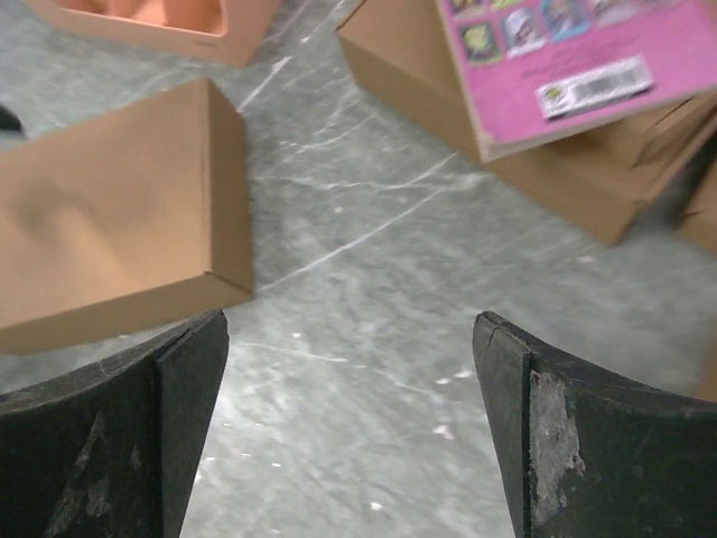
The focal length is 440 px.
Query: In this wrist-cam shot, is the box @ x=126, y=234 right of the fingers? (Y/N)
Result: N.
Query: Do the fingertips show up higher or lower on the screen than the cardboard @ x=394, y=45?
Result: The fingertips are lower in the photo.
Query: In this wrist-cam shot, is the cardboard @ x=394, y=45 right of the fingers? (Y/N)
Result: Y.
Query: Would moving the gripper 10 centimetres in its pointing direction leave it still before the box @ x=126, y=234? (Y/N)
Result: Y.
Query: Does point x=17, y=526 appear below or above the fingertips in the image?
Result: In the image, point x=17, y=526 is below the fingertips.
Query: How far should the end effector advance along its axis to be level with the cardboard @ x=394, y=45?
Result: Around 251 millimetres forward.
